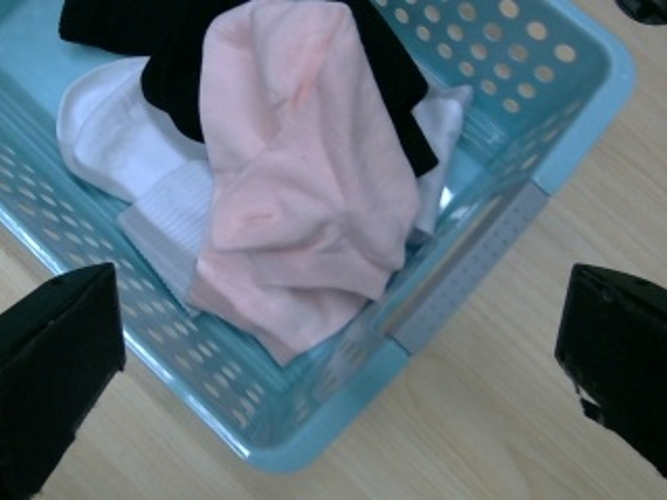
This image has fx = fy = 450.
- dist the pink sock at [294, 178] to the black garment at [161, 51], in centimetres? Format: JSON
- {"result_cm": 10.5}
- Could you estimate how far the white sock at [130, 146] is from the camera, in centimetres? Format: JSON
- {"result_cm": 24.3}
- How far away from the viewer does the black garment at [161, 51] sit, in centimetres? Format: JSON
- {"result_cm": 22.7}
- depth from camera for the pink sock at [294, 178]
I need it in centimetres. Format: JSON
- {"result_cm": 19.9}
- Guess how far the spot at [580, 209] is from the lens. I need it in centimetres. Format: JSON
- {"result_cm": 26.0}
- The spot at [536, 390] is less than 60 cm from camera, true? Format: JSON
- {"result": true}
